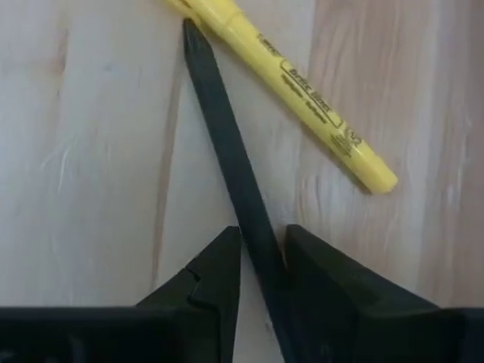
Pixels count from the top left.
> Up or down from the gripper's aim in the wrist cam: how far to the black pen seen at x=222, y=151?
1.1 in up
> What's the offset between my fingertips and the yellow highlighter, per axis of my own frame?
0.2 in right / 2.0 in up / 0.5 in forward
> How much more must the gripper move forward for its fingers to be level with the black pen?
approximately 0.3 in
